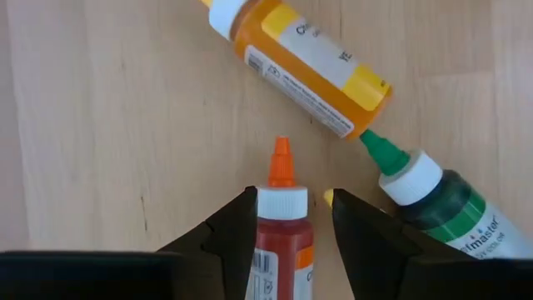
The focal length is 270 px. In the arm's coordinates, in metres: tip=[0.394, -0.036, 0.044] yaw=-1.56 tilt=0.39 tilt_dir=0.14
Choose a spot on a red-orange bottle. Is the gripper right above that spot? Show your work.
Red-orange bottle: at (282, 242)
Spot straight below the gripper: (292, 194)
Gap right in the picture: about -0.005 m
Gap up in the picture: about -0.021 m
Picture right, in the arm's axes = (cos(yaw), sin(yaw)) = (cos(-1.56), sin(-1.56)) = (0.011, -1.000)
Picture up, in the arm's axes = (-sin(yaw), cos(yaw)) = (1.000, 0.011)
Move = gap right * picture right + gap up * picture up = -0.005 * (0.011, -1.000) + (-0.021) * (1.000, 0.011) = (-0.021, 0.005) m
Goal = tip + move = (0.394, -0.036) + (-0.021, 0.005) = (0.373, -0.031) m
Distance to move = sqrt((-0.021)^2 + 0.005^2) = 0.022 m
Lined up (within 0.02 m)? 0.022 >= 0.02, so no
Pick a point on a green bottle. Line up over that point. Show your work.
Green bottle: at (441, 204)
Spot straight below the gripper: (292, 194)
Gap right in the picture: about 0.069 m
Gap up in the picture: about -0.005 m
Picture right, in the arm's axes = (cos(yaw), sin(yaw)) = (cos(-1.56), sin(-1.56)) = (0.011, -1.000)
Picture up, in the arm's axes = (-sin(yaw), cos(yaw)) = (1.000, 0.011)
Move = gap right * picture right + gap up * picture up = 0.069 * (0.011, -1.000) + (-0.005) * (1.000, 0.011) = (-0.004, -0.069) m
Goal = tip + move = (0.394, -0.036) + (-0.004, -0.069) = (0.390, -0.105) m
Distance to move = sqrt((-0.004)^2 + (-0.069)^2) = 0.069 m
Lined up to begin with (within 0.02 m)? 0.069 >= 0.02, so no
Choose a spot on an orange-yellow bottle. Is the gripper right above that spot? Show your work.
Orange-yellow bottle: at (310, 67)
Spot straight below the gripper: (292, 194)
Gap right in the picture: about 0.008 m
Gap up in the picture: about 0.058 m
Picture right, in the arm's axes = (cos(yaw), sin(yaw)) = (cos(-1.56), sin(-1.56)) = (0.011, -1.000)
Picture up, in the arm's axes = (-sin(yaw), cos(yaw)) = (1.000, 0.011)
Move = gap right * picture right + gap up * picture up = 0.008 * (0.011, -1.000) + 0.058 * (1.000, 0.011) = (0.058, -0.007) m
Goal = tip + move = (0.394, -0.036) + (0.058, -0.007) = (0.452, -0.043) m
Distance to move = sqrt(0.058^2 + (-0.007)^2) = 0.058 m
Lined up (within 0.02 m)? 0.058 >= 0.02, so no
